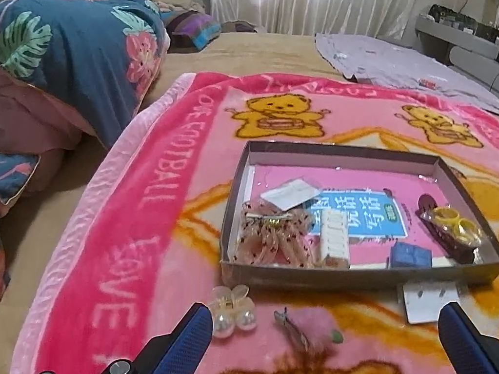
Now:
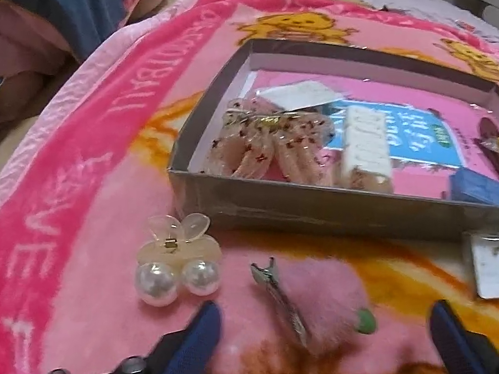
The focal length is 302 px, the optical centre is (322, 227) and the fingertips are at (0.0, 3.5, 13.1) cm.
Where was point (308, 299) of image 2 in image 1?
[307, 328]
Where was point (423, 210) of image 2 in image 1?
[370, 275]
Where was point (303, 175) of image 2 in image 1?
[297, 257]
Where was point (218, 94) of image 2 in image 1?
[235, 197]
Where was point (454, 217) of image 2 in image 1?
[391, 276]
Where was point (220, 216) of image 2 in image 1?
[252, 284]
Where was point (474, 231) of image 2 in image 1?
[405, 283]
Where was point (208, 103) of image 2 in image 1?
[230, 207]
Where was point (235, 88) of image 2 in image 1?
[243, 186]
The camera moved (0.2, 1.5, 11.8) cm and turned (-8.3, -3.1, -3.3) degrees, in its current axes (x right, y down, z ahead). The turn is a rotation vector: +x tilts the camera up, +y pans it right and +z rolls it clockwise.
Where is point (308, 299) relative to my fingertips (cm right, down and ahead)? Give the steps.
Match in image 1: (307, 328)
Lens distortion: too large to triangulate
Estimated depth ~ 10.8 cm
Right of the camera = (x - centre x) * depth / focal length = (308 - 322) * 10.8 / 302 = -0.5 cm
Down from the camera = (y - centre y) * depth / focal length = (299 - 227) * 10.8 / 302 = 2.6 cm
Offset = (right, down, depth) - fingertips = (-0.5, 2.6, 10.8) - (0.0, 3.5, 13.1) = (-0.5, -0.9, -2.3) cm
Would closing now pinch that exact spot? maybe
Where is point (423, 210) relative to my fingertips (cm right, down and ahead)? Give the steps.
Match in image 1: (370, 275)
Lens distortion: too large to triangulate
Estimated depth ~ 14.8 cm
Right of the camera ~ 5.2 cm
Down from the camera ~ -0.9 cm
Offset = (right, down, depth) - fingertips = (5.2, -0.9, 14.8) - (0.0, 3.5, 13.1) = (5.2, -4.4, 1.7) cm
Would closing now pinch that exact spot? no
